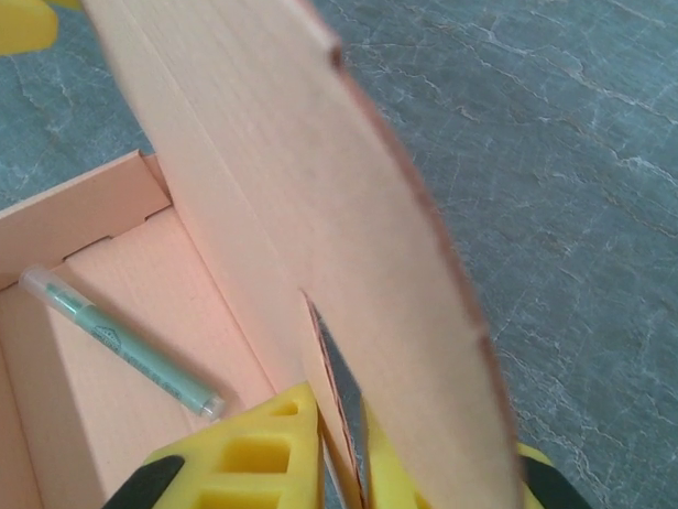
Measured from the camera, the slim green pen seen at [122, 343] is 0.193 metres away.
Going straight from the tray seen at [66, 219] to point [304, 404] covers 0.181 metres.
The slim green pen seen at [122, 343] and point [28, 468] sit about 0.060 metres from each other.
